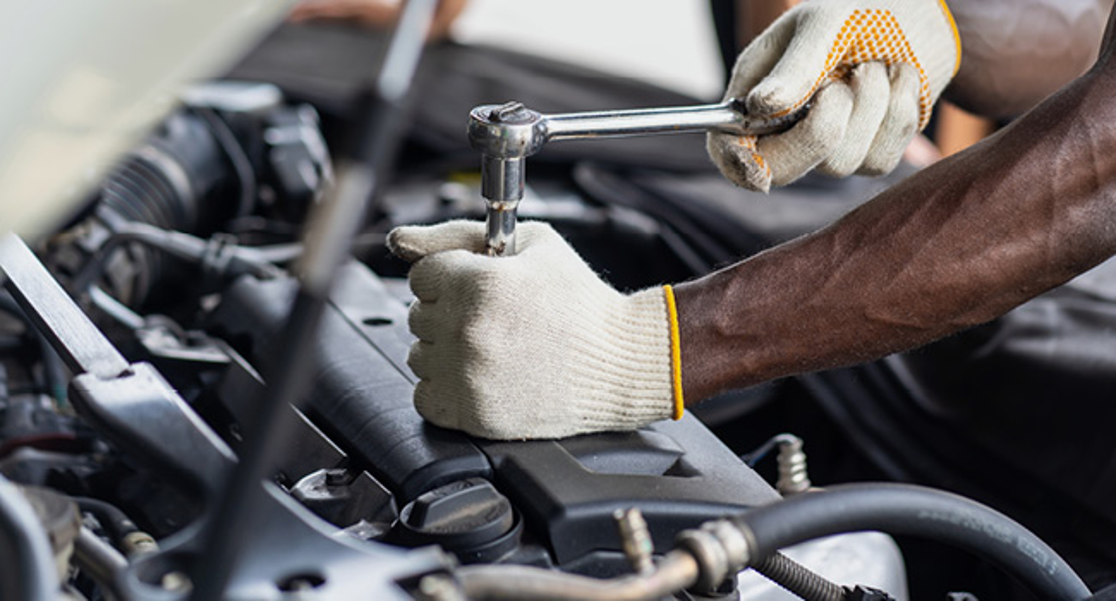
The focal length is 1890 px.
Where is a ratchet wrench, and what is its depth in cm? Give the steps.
Pixel: (538, 131)
Endpoints: (483, 169), (806, 107)
Span in pixels = √((806 − 483)² + (169 − 107)²) = 329 px
Physical span ≈ 20.1 cm
Depth = focal length × physical span / span in pixels = 1890 × 20.1 / 329 = 115.5 cm
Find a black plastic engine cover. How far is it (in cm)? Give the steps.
Pixel: (515, 469)
Endpoints: (212, 320), (773, 500)
Span in pixels = √((773 − 212)² + (500 − 320)²) = 589 px
Physical span ≈ 35.9 cm
Depth = focal length × physical span / span in pixels = 1890 × 35.9 / 589 = 115.2 cm
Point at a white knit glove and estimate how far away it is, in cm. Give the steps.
Pixel: (533, 339)
Endpoints: (388, 242), (680, 394)
Span in pixels = √((680 − 388)² + (394 − 242)²) = 329 px
Physical span ≈ 20.4 cm
Depth = focal length × physical span / span in pixels = 1890 × 20.4 / 329 = 117.2 cm
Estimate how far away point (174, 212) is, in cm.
165.3
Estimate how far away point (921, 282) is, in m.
1.23
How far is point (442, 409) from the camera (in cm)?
115.1
